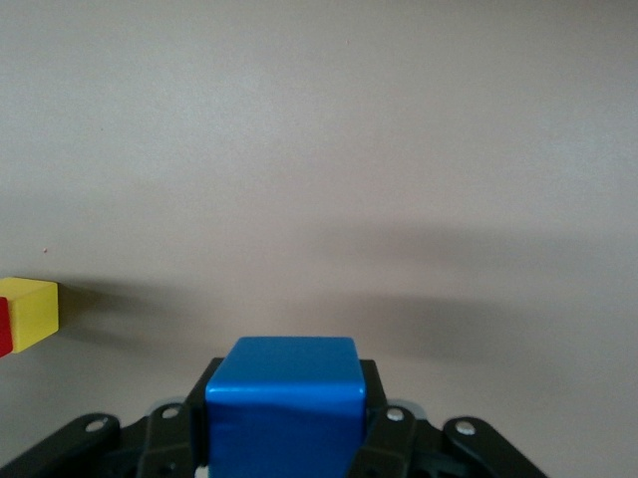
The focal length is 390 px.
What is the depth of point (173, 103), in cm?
32.6
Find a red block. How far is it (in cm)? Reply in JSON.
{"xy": [5, 326], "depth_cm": 31.1}
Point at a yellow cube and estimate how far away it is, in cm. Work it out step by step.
Location: (32, 298)
Opposite edges: (28, 279), (30, 346)
Apparent size = √((30 - 28)² + (346 - 279)²) = 67 px
Actual size ≈ 6.1 cm
Distance from the camera = focal length × actual size / apparent size = 390 × 6.1 / 67 = 35.5 cm
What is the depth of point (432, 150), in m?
0.319
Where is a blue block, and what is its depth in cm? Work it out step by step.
Location: (286, 395)
Opposite edges: (207, 407), (364, 407)
Apparent size = 364 - 207 = 157 px
Actual size ≈ 5.0 cm
Distance from the camera = focal length × actual size / apparent size = 390 × 5.0 / 157 = 12.4 cm
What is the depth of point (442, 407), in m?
0.358
